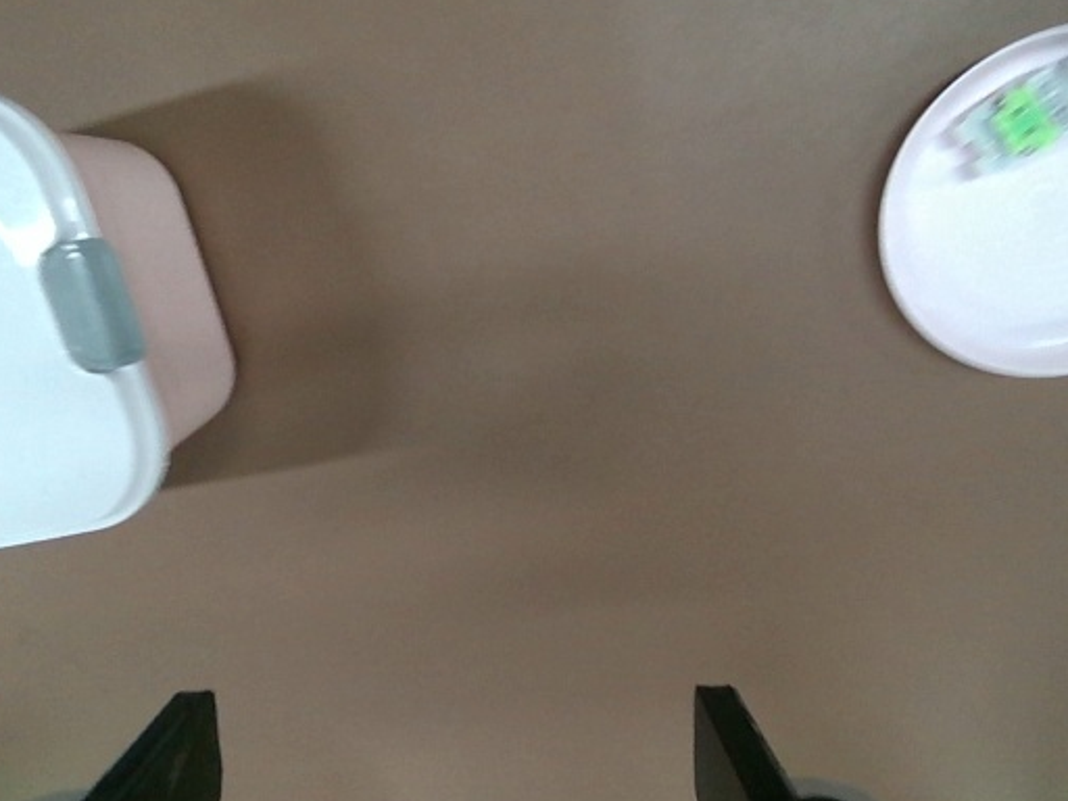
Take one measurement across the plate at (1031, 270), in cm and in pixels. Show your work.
Real size ≈ 18.1 cm
Opposite edges: (1026, 38), (1026, 376)
Apparent size = 376 − 38 = 338 px
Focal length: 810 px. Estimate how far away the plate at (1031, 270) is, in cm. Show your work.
Depth = focal length × real size ÷ apparent size = 810 × 18.1 ÷ 338 = 43.4 cm
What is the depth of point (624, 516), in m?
0.549
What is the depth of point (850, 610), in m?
0.540
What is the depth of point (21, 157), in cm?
38.7
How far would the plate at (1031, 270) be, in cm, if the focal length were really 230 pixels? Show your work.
Depth = focal length × real size ÷ apparent size = 230 × 18.1 ÷ 338 = 12.3 cm
